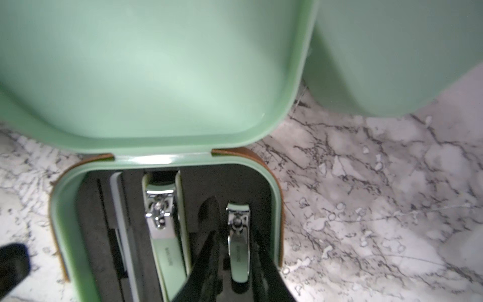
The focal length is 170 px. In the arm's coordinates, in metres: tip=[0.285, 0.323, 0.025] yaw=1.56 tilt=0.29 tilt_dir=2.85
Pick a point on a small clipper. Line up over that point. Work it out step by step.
Small clipper: at (238, 251)
Where the gripper would land: (236, 243)
Offset right in the image: about 0.001 m
Offset up in the image: about -0.005 m
Image right, in the arm's axes = (cos(yaw), sin(yaw)) = (cos(1.56), sin(1.56)) = (0.011, 1.000)
Image up, in the arm's axes = (-sin(yaw), cos(yaw)) = (-1.000, 0.011)
Move = offset right * image right + offset up * image up = 0.001 * (0.011, 1.000) + (-0.005) * (-1.000, 0.011) = (0.005, 0.001) m
New position = tip + move = (0.285, 0.323) + (0.005, 0.001) = (0.290, 0.324) m
Distance to move = sqrt(0.005^2 + 0.001^2) = 0.005 m
Lined up before moving (within 0.02 m)? 0.005 < 0.02, so yes
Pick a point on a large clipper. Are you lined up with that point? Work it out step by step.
Large clipper: at (165, 235)
Where the gripper would land: (236, 243)
Offset right in the image: about -0.037 m
Offset up in the image: about 0.009 m
Image right, in the arm's axes = (cos(yaw), sin(yaw)) = (cos(1.56), sin(1.56)) = (0.011, 1.000)
Image up, in the arm's axes = (-sin(yaw), cos(yaw)) = (-1.000, 0.011)
Move = offset right * image right + offset up * image up = -0.037 * (0.011, 1.000) + 0.009 * (-1.000, 0.011) = (-0.009, -0.037) m
New position = tip + move = (0.285, 0.323) + (-0.009, -0.037) = (0.276, 0.286) m
Distance to move = sqrt((-0.009)^2 + (-0.037)^2) = 0.038 m
Lined up (within 0.02 m)? 0.038 >= 0.02, so no
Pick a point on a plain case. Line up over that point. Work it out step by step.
Plain case: at (392, 52)
Where the gripper would land: (236, 243)
Offset right in the image: about 0.061 m
Offset up in the image: about 0.090 m
Image right, in the arm's axes = (cos(yaw), sin(yaw)) = (cos(1.56), sin(1.56)) = (0.011, 1.000)
Image up, in the arm's axes = (-sin(yaw), cos(yaw)) = (-1.000, 0.011)
Move = offset right * image right + offset up * image up = 0.061 * (0.011, 1.000) + 0.090 * (-1.000, 0.011) = (-0.089, 0.062) m
New position = tip + move = (0.285, 0.323) + (-0.089, 0.062) = (0.196, 0.385) m
Distance to move = sqrt((-0.089)^2 + 0.062^2) = 0.108 m
Lined up before moving (within 0.02 m)? 0.108 >= 0.02, so no
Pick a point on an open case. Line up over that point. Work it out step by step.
Open case: at (65, 209)
Where the gripper would land: (236, 243)
Offset right in the image: about -0.081 m
Offset up in the image: about 0.025 m
Image right, in the arm's axes = (cos(yaw), sin(yaw)) = (cos(1.56), sin(1.56)) = (0.011, 1.000)
Image up, in the arm's axes = (-sin(yaw), cos(yaw)) = (-1.000, 0.011)
Move = offset right * image right + offset up * image up = -0.081 * (0.011, 1.000) + 0.025 * (-1.000, 0.011) = (-0.026, -0.081) m
New position = tip + move = (0.285, 0.323) + (-0.026, -0.081) = (0.259, 0.242) m
Distance to move = sqrt((-0.026)^2 + (-0.081)^2) = 0.085 m
Lined up before moving (within 0.02 m)? 0.085 >= 0.02, so no
